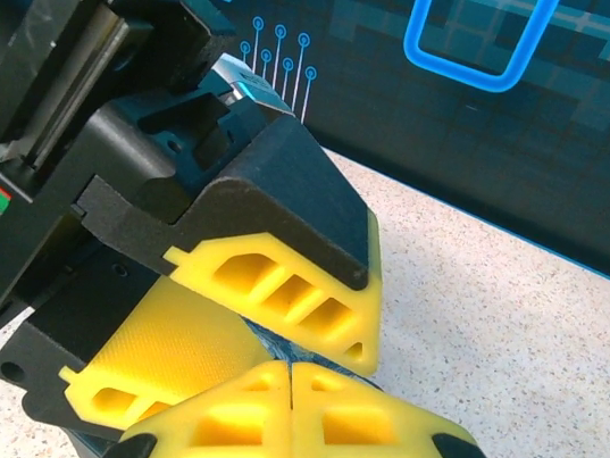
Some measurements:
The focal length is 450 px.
Looking at this photo, what's the depth of the spot at pixel column 51, row 391? (Unit: inches) Return JSON. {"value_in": 3.8}
How far does the spot at pixel column 241, row 343 lie from the point of view of this shot? (Unit: inches) Return JSON. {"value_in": 5.1}
Checking: how far is the spot at pixel column 21, row 226 from my camera right now? (Unit: inches) Return JSON. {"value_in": 3.0}
Between the spot at pixel column 241, row 343 and the spot at pixel column 601, row 229, what's the distance? (Unit: inches) Return JSON. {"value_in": 20.5}
Checking: how far is the spot at pixel column 490, row 451 from my camera right now? (Unit: inches) Return JSON. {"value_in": 13.6}
Tell me the distance from the viewpoint to the spot at pixel column 75, row 247. (Unit: inches) Return JSON. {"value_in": 4.1}
Is the separation between the spot at pixel column 278, row 183 and the camera under 1 inch? Return JSON. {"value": false}
